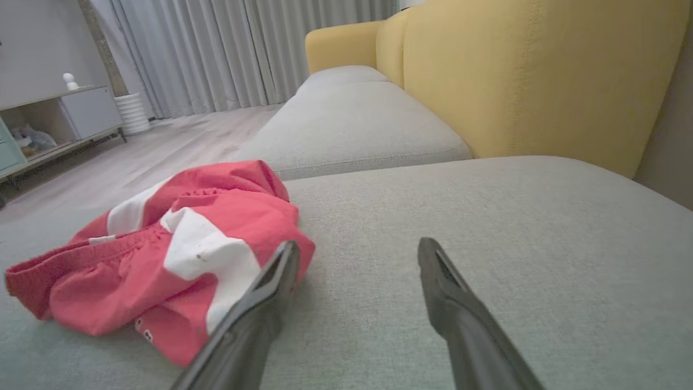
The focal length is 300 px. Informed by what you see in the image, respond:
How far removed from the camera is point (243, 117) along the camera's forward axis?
3102mm

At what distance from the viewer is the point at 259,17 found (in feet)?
10.84

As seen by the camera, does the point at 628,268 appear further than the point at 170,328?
Yes

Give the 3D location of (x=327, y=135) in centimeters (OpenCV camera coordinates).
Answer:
(-4.4, -13.6, 71.0)

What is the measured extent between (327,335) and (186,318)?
86 millimetres

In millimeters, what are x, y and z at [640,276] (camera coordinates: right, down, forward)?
(221, 60, 204)

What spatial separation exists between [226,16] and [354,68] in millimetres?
1870

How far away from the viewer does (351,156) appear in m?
0.63

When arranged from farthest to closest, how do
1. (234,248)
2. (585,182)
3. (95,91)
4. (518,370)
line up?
(95,91) > (585,182) > (234,248) > (518,370)

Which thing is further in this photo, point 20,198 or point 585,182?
point 20,198

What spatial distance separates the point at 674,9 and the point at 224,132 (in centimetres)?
264.5

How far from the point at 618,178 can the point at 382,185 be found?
317 mm

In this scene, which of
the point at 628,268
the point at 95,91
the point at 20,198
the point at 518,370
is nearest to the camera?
the point at 518,370

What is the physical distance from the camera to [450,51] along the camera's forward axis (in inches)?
32.18

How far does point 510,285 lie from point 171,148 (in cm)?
261.8

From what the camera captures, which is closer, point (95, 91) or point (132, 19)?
point (95, 91)

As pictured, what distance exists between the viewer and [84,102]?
2339 millimetres

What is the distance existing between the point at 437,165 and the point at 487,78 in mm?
284

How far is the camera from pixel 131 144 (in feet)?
8.79

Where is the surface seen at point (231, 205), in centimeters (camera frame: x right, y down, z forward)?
(-8.3, 0.8, 21.7)

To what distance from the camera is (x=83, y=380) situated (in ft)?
0.59

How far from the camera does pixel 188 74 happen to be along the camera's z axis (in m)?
3.50

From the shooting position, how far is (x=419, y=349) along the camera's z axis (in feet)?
0.57
